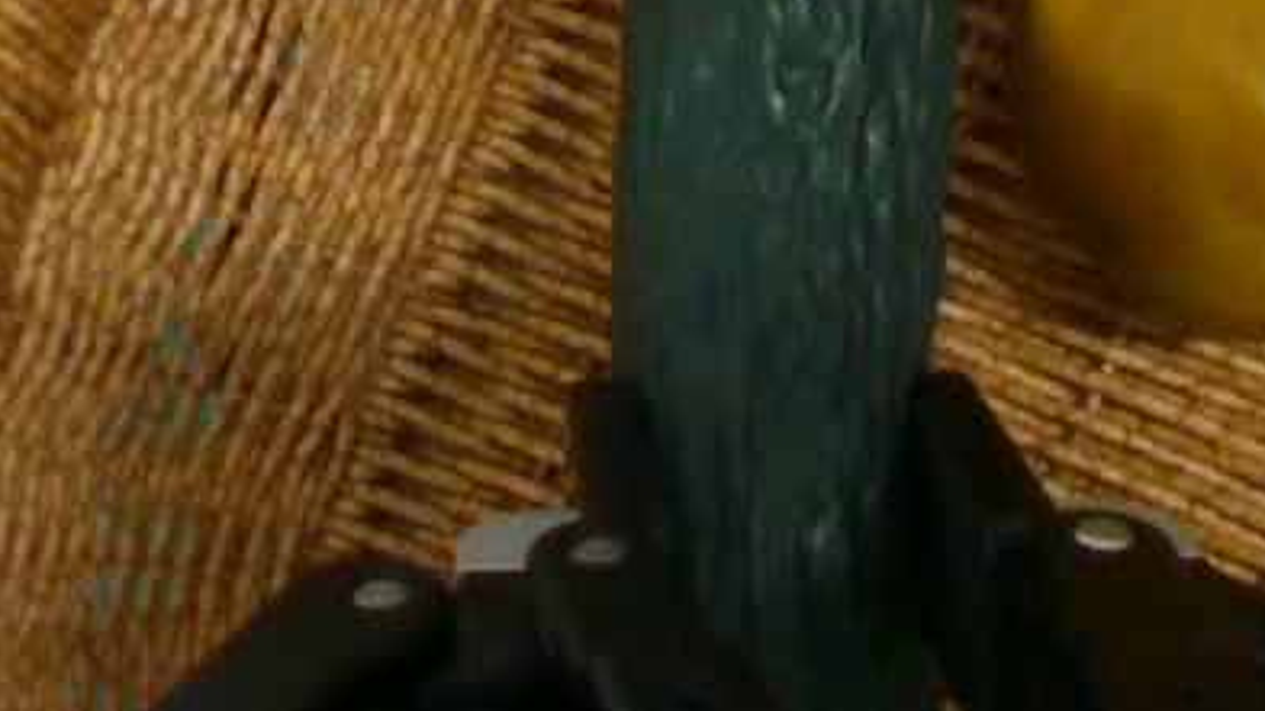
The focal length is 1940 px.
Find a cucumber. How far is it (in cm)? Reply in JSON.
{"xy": [790, 27], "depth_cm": 17.6}
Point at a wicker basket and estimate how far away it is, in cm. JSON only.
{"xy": [217, 287], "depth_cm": 26.9}
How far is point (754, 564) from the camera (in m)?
0.177
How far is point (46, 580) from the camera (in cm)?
26.1
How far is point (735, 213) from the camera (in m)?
0.178
